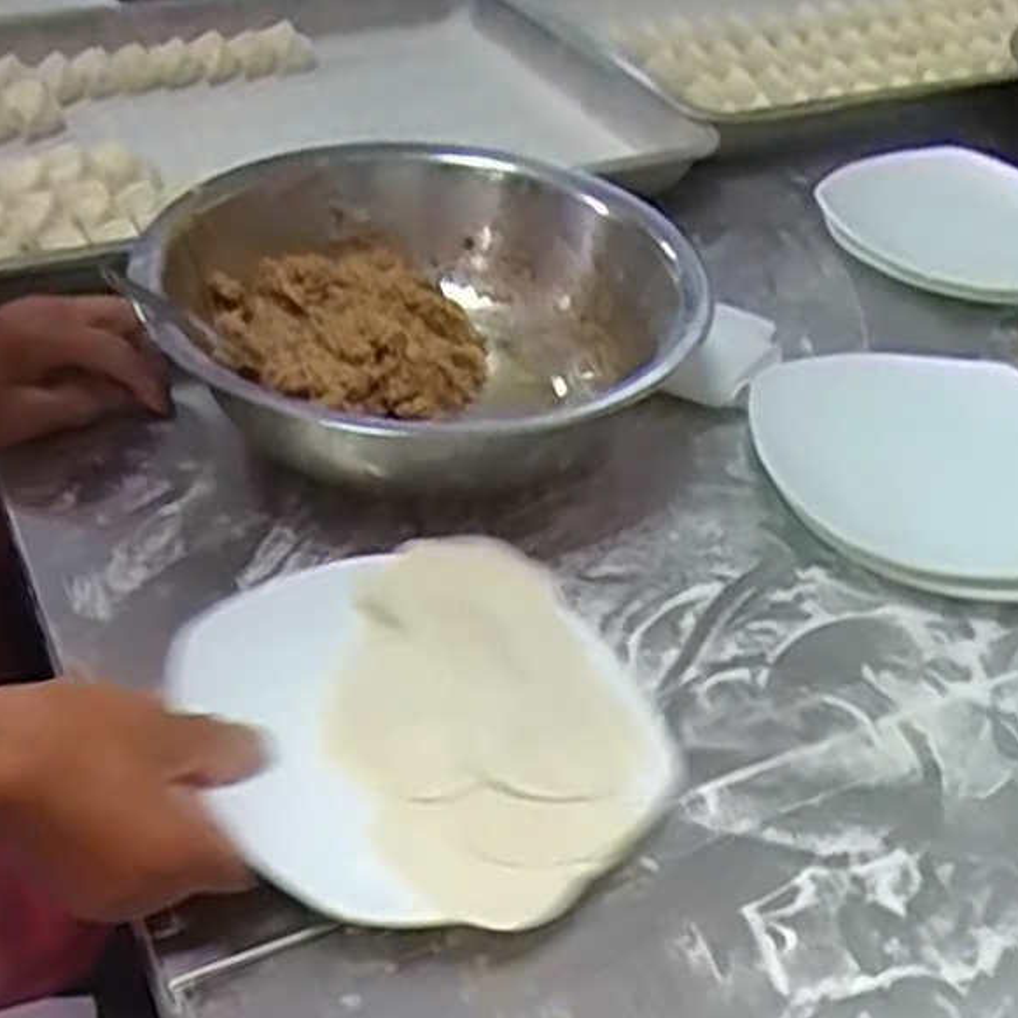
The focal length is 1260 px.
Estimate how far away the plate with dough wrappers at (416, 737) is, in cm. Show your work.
Endpoints: (171, 704), (652, 704)
Real size ≈ 19.3 cm
Size in pixels = 652 - 171 = 481 px
Depth = focal length × real size / size in pixels = 1260 × 19.3 / 481 = 50.6 cm
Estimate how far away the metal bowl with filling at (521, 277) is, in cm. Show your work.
Endpoints: (126, 273), (712, 302)
Real size ≈ 30.9 cm
Size in pixels = √((712 - 126)² + (302 - 273)²) = 587 px
Depth = focal length × real size / size in pixels = 1260 × 30.9 / 587 = 66.3 cm
